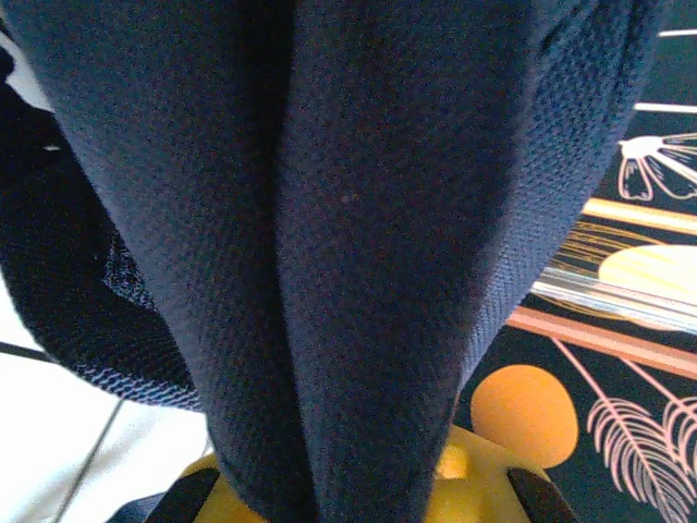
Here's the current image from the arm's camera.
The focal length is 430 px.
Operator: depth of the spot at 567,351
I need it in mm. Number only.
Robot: 789
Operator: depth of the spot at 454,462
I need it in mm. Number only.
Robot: 71
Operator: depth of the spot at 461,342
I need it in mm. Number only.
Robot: 53
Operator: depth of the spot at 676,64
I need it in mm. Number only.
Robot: 376
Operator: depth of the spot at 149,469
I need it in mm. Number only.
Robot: 261
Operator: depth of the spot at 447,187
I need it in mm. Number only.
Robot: 47
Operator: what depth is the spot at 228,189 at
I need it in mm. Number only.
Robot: 50
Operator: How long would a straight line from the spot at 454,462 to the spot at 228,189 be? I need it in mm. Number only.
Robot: 57
